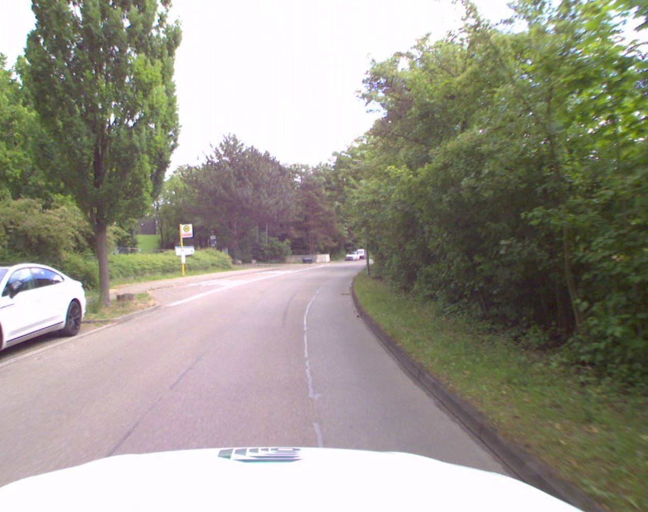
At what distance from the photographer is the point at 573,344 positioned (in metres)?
6.49

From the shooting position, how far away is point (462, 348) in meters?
7.06

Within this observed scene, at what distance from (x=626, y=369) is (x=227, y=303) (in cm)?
1177

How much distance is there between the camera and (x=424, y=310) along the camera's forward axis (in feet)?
38.5

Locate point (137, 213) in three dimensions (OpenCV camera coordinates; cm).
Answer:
(-509, -113, 1305)

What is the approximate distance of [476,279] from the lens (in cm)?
901

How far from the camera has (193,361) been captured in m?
7.30

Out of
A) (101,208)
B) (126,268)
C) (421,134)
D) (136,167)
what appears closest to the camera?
(421,134)

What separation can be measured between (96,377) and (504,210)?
6299 mm

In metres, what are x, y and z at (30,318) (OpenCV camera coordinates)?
(-4.63, 0.96, 7.38)

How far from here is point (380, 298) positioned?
551 inches

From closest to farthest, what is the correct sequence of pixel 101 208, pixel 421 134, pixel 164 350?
pixel 164 350, pixel 421 134, pixel 101 208

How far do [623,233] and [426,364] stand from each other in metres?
2.62

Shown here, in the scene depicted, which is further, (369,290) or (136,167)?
(369,290)

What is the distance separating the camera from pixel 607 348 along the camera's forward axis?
6.08 metres

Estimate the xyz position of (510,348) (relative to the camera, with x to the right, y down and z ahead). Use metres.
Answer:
(2.43, 1.24, 7.34)

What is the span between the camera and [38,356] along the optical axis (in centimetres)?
725

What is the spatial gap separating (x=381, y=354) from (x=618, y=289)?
125 inches

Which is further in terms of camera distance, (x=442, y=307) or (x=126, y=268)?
(x=126, y=268)

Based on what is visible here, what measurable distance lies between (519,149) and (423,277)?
700cm

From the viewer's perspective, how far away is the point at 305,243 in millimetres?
75529

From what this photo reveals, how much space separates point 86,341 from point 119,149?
5.28m

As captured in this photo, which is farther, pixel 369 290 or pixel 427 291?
pixel 369 290
